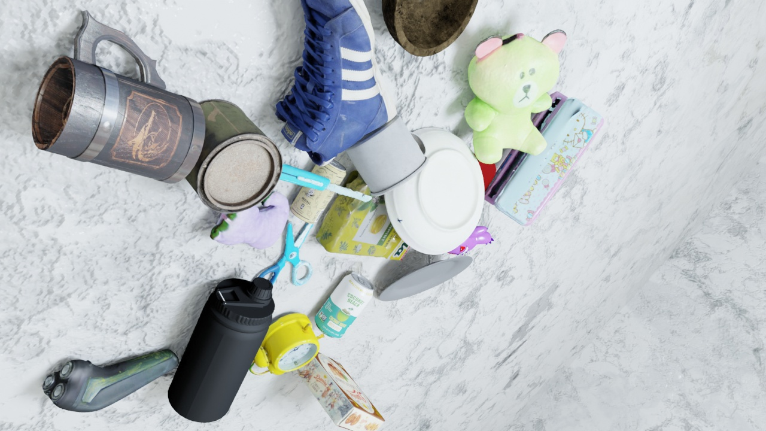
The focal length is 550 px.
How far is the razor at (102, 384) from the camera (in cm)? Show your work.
Edges: (42, 384), (175, 368)
True size across the view ≈ 15.9 cm
Size in the image = √((175 - 42)² + (384 - 368)²) = 134 px
Distance = focal length × true size / size in the image = 550 × 15.9 / 134 = 65.3 cm
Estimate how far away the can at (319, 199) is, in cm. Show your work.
Edges: (335, 161), (299, 219)
True size across the view ≈ 8.6 cm
Size in the image = √((335 - 299)² + (219 - 161)²) = 68 px
Distance = focal length × true size / size in the image = 550 × 8.6 / 68 = 69.6 cm
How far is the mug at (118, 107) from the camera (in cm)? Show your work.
Edges: (46, 72), (197, 161)
True size across the view ≈ 14.7 cm
Size in the image = √((197 - 46)² + (161 - 72)²) = 175 px
Distance = focal length × true size / size in the image = 550 × 14.7 / 175 = 46.2 cm
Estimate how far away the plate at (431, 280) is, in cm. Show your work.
Edges: (378, 297), (472, 258)
True size across the view ≈ 17.9 cm
Size in the image = √((472 - 378)² + (297 - 258)²) = 102 px
Distance = focal length × true size / size in the image = 550 × 17.9 / 102 = 96.5 cm
